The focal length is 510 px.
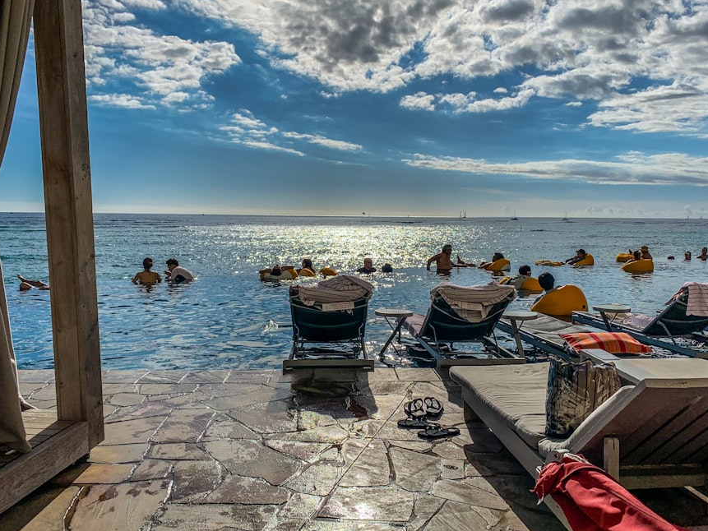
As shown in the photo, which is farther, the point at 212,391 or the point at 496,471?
the point at 212,391

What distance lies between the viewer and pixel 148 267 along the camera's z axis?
15826 millimetres

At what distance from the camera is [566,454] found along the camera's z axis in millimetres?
2318

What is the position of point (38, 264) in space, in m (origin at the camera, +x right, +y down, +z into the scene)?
(-16.67, -0.07, 27.61)

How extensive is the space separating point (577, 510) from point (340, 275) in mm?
4157

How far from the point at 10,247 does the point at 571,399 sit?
42.8 meters

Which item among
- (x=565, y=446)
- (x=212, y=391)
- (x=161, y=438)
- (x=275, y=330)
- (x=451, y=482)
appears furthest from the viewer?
(x=275, y=330)

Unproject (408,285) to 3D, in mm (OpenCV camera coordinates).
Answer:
(1770, 652, 16516)

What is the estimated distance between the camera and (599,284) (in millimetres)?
16297

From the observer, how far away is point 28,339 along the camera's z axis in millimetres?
8843

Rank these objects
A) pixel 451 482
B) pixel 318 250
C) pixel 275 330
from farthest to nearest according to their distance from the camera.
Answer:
pixel 318 250
pixel 275 330
pixel 451 482

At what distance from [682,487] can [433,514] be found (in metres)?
1.51

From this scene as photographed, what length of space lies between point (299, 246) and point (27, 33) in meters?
43.9

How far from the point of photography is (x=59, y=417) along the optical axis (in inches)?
132

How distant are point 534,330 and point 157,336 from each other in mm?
6083

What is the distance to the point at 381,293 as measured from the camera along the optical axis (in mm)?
14581

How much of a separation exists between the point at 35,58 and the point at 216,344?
5.51 meters

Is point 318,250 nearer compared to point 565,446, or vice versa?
point 565,446

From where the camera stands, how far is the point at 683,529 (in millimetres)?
1756

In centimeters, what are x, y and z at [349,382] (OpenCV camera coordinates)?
(-4, 117, 513)

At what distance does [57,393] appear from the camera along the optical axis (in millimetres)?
3327

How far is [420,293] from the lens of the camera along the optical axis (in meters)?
14.4

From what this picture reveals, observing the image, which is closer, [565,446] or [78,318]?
[565,446]
